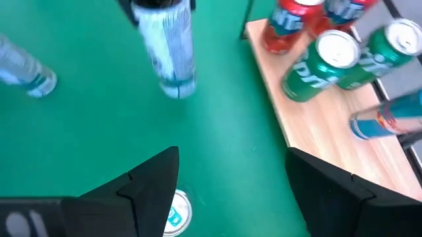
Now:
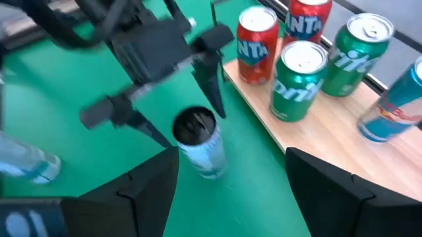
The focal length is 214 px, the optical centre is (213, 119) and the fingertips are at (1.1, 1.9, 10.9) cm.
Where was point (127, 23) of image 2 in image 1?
out of view
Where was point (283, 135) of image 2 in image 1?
[285, 112]
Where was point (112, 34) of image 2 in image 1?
out of view
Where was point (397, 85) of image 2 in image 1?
[403, 98]
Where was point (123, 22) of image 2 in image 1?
out of view
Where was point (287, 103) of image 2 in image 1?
[302, 85]
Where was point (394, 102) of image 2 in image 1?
[393, 112]
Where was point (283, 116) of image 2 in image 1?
[292, 94]
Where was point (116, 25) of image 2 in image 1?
out of view
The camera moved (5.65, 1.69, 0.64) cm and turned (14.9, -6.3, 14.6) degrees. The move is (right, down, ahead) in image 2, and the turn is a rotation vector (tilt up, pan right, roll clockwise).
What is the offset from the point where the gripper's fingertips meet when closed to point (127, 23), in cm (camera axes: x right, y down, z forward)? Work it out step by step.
Same point in image 1: out of view, so can't triangulate
Depth by eye ≈ 19.0 cm
Right of the camera ≈ -7.7 cm
Down from the camera ≈ -8.7 cm
Offset = (right, down, depth) - fingertips = (-7.7, -8.7, 19.0) - (1.1, 1.9, 10.9) = (-8.8, -10.6, 8.1) cm
Between the fingers? no
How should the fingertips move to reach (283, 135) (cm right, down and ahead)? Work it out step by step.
Same point in image 1: (285, 112)
Lens distortion: small
Without the rotation = (285, 112) rotated by (-14.9, 6.3, -14.6) degrees = (316, 146)
Shift in x = 316 - 283 = 33 px
Pixels from centre = 316 - 213 = 103 px
Depth = (focal length × move right - pixels from centre × move ahead) / shift = (214 × 5.65 - 103 × 0.64) / 33 = (1209.1 - 65.92) / 33 = 1143.18 / 33 = 34.6 cm
Right of the camera = (x - centre x) × depth / focal length = (283 - 213) × 34.6 / 214 = 11.3 cm
Down from the camera = (y - centre y) × depth / focal length = (135 - 119) × 34.6 / 214 = 2.6 cm
Offset = (right, down, depth) - fingertips = (11.3, 2.6, 34.6) - (1.1, 1.9, 10.9) = (10.2, 0.7, 23.7) cm
Between the fingers? no
